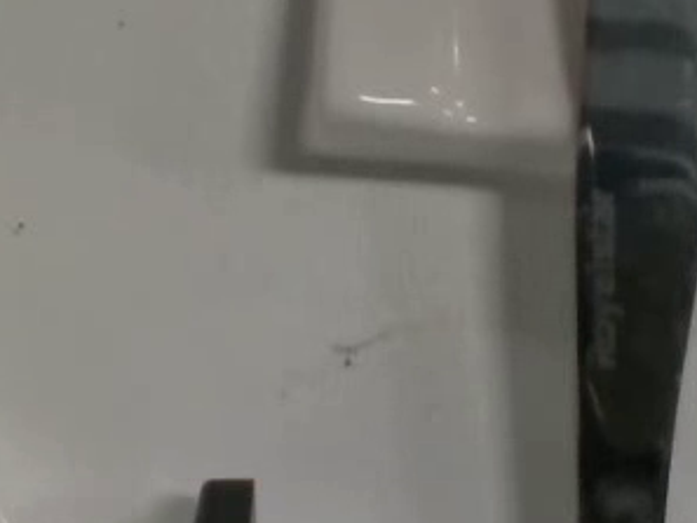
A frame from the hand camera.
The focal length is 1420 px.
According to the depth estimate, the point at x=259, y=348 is 20 centimeters from the camera.
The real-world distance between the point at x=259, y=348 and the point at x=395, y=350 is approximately 2 centimeters.
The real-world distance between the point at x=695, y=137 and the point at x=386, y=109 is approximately 4 centimeters.
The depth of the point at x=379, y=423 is 20 centimeters.
